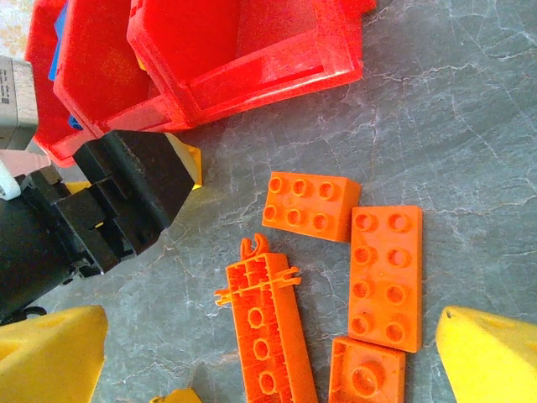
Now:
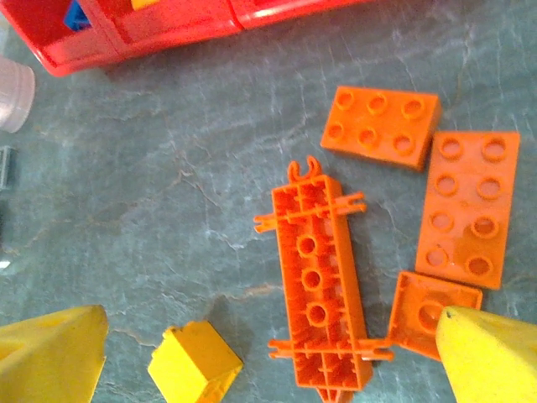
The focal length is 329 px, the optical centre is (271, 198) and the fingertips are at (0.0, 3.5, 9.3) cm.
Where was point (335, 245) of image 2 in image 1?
[276, 317]
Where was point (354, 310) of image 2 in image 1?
[298, 377]
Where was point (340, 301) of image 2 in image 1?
[285, 369]
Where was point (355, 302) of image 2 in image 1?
[301, 369]
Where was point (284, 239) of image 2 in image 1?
[238, 312]
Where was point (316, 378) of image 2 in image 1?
out of view
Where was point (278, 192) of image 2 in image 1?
[231, 269]
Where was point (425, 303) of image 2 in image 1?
[357, 368]
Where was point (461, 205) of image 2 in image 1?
[377, 274]
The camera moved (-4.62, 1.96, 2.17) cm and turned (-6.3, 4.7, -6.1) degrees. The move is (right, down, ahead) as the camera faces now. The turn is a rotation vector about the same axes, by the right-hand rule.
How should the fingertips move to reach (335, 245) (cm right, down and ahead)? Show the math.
In image 1: (276, 317)
Lens distortion: small
Without the rotation = (276, 317) rotated by (6.3, -4.7, 6.1) degrees = (239, 276)
Parallax in x = 239 - 335 = -96 px
Pixels from centre = 239 - 271 = -32 px
Depth = (focal length * move right - pixels from centre * move ahead) / parallax = (329 * (-4.62) - (-32) * 2.17) / (-96) = (-1519.98 - (-69.44)) / (-96) = -1450.54 / (-96) = 15.1 cm
Right of the camera = (x - centre x) * depth / focal length = (335 - 271) * 15.1 / 329 = 2.9 cm
Down from the camera = (y - centre y) * depth / focal length = (245 - 198) * 15.1 / 329 = 2.2 cm
Offset = (right, down, depth) - fingertips = (2.9, 2.2, 15.1) - (0.0, 3.5, 9.3) = (2.9, -1.3, 5.8) cm
Between the fingers? no
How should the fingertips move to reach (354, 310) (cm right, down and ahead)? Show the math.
In image 1: (298, 377)
Lens distortion: small
Without the rotation = (298, 377) rotated by (6.3, -4.7, 6.1) degrees = (254, 333)
Parallax in x = 254 - 354 = -100 px
Pixels from centre = 254 - 271 = -17 px
Depth = (focal length * move right - pixels from centre * move ahead) / parallax = (329 * (-4.62) - (-17) * 2.17) / (-100) = (-1519.98 - (-36.89)) / (-100) = -1483.09 / (-100) = 14.8 cm
Right of the camera = (x - centre x) * depth / focal length = (354 - 271) * 14.8 / 329 = 3.7 cm
Down from the camera = (y - centre y) * depth / focal length = (310 - 198) * 14.8 / 329 = 5.0 cm
Offset = (right, down, depth) - fingertips = (3.7, 5.0, 14.8) - (0.0, 3.5, 9.3) = (3.7, 1.5, 5.5) cm
Between the fingers? no
